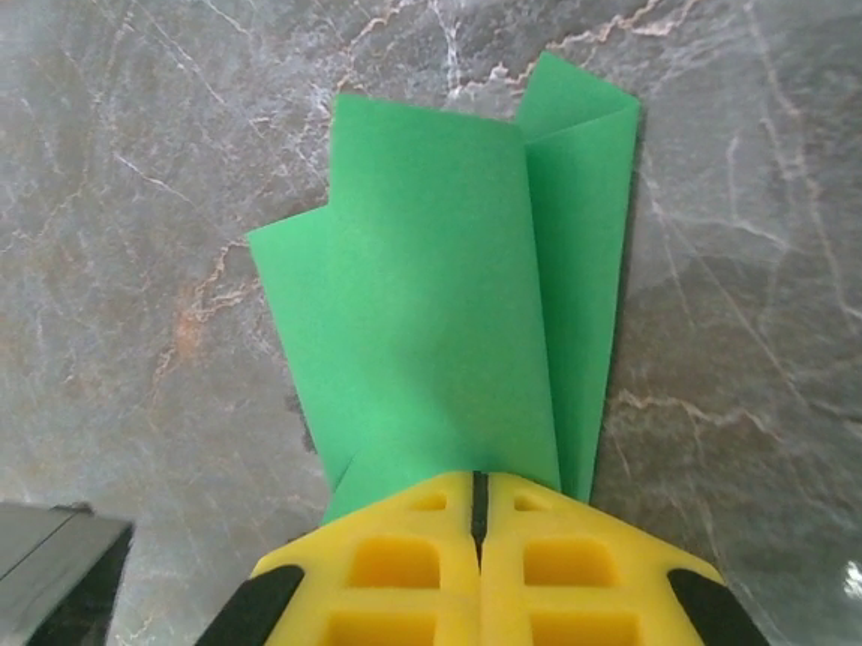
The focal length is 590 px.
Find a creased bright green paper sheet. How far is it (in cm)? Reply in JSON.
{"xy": [444, 294], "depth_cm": 8.5}
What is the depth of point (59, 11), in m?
0.14
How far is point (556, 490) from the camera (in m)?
0.09
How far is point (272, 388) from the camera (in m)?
0.13
